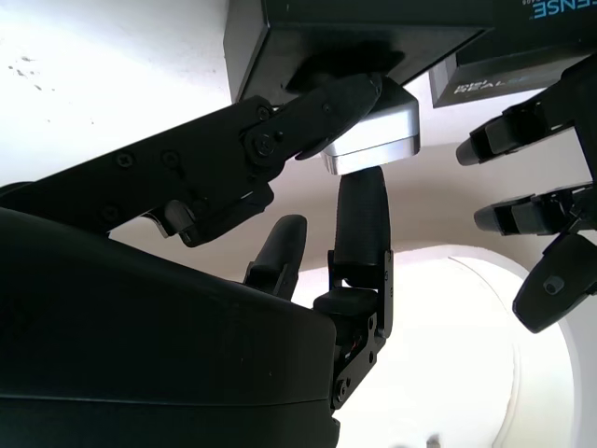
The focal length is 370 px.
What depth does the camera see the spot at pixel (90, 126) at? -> The range from the camera to the spot at pixel (90, 126) is 280 millimetres.
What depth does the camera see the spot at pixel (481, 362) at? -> The range from the camera to the spot at pixel (481, 362) is 1299 millimetres.
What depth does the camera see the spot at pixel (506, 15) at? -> The range from the camera to the spot at pixel (506, 15) is 169 millimetres.
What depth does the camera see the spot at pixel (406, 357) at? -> The range from the camera to the spot at pixel (406, 357) is 1236 millimetres.
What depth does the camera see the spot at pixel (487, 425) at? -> The range from the camera to the spot at pixel (487, 425) is 1389 millimetres.
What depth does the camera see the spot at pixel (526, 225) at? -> The range from the camera to the spot at pixel (526, 225) is 241 millimetres.
